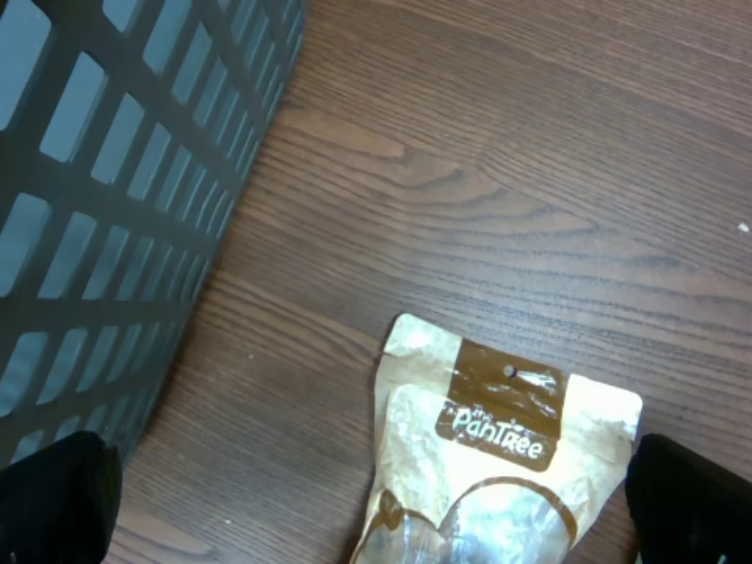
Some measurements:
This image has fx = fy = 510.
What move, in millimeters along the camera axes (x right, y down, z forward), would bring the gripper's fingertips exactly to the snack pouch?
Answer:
(89, 55, 205)
